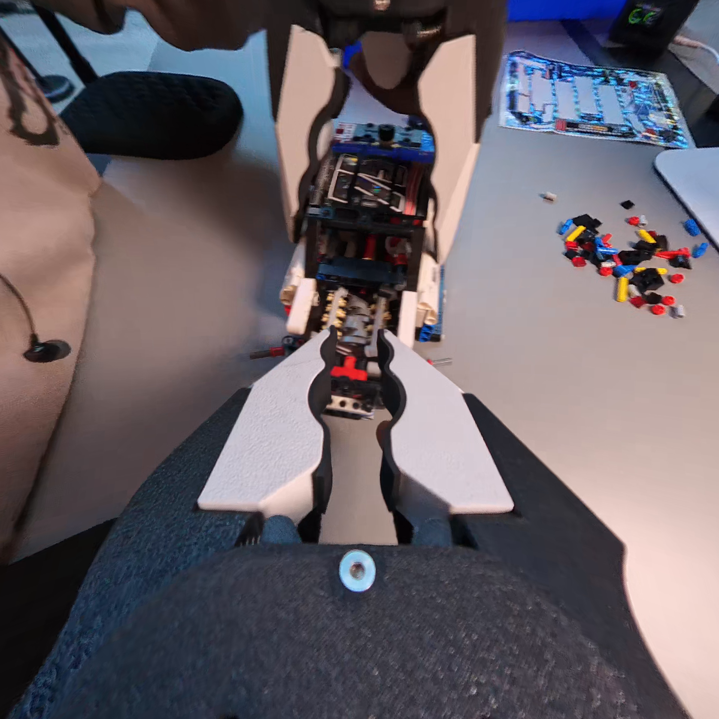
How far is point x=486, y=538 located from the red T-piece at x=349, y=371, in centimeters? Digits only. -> 12.5
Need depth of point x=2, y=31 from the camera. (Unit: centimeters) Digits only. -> 24.4
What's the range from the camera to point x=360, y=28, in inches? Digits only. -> 5.6
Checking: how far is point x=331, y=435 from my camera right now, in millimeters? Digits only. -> 192
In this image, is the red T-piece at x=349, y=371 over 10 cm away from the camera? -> Yes
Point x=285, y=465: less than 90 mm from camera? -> Yes
